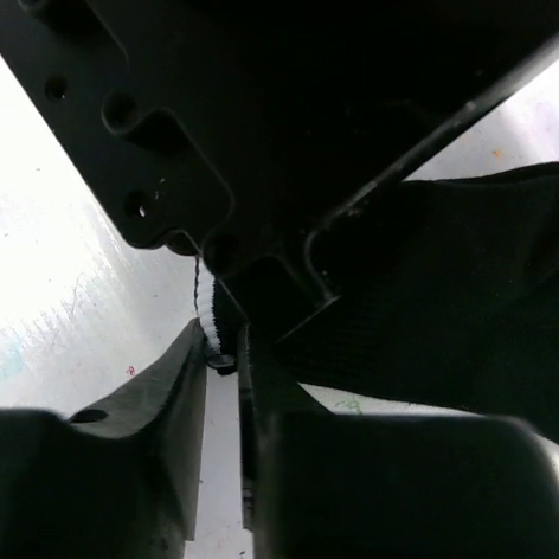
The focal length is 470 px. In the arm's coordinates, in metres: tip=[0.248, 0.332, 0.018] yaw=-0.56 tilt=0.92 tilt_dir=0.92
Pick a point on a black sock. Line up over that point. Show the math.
Black sock: at (467, 286)
Where the gripper would land: (222, 330)
Gap right in the image ≈ 0.086 m
Gap up in the image ≈ 0.014 m
Image right, in the arm's axes = (cos(yaw), sin(yaw)) = (cos(-0.56), sin(-0.56)) = (0.847, -0.531)
Image up, in the arm's axes = (-sin(yaw), cos(yaw)) = (0.531, 0.847)
Move = gap right · image right + gap up · image up = 0.086 · (0.847, -0.531) + 0.014 · (0.531, 0.847) = (0.080, -0.034) m
Goal = tip + move = (0.248, 0.332) + (0.080, -0.034) = (0.328, 0.298) m
Length of the move = √(0.080² + (-0.034)²) = 0.087 m
Lined up already (within 0.02 m)? 0.087 ≥ 0.02, so no
